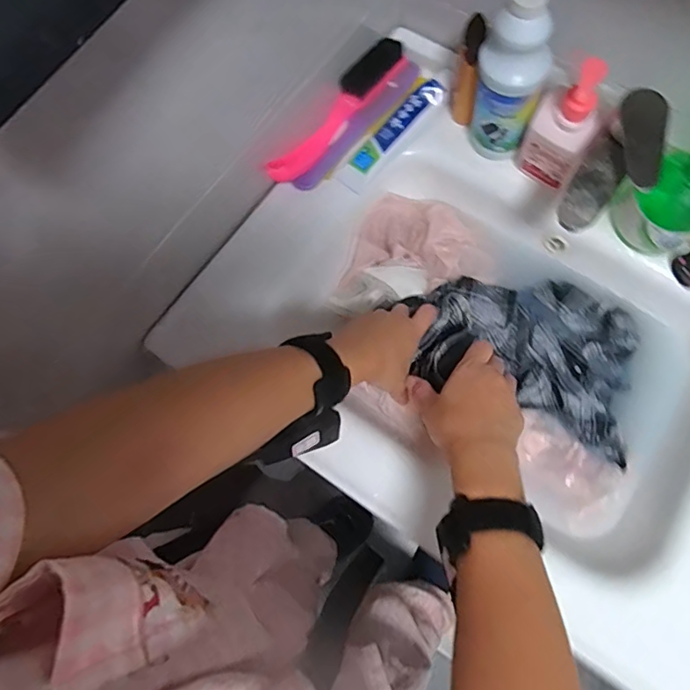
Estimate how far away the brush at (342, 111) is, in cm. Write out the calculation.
Edges: (403, 48), (276, 183)
Physical size across the line of sight ~ 21.4 cm
Size in the image = sqrt((403 - 276)**2 + (183 - 48)**2) = 185 px
Focal length ~ 510 px
Distance = focal length * physical size / size in the image = 510 * 21.4 / 185 = 59.0 cm
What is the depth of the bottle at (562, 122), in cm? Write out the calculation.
Edges: (603, 60), (530, 178)
Physical size across the line of sight ~ 13.6 cm
Size in the image = sqrt((603 - 530)**2 + (178 - 60)**2) = 139 px
Distance = focal length * physical size / size in the image = 510 * 13.6 / 139 = 49.9 cm
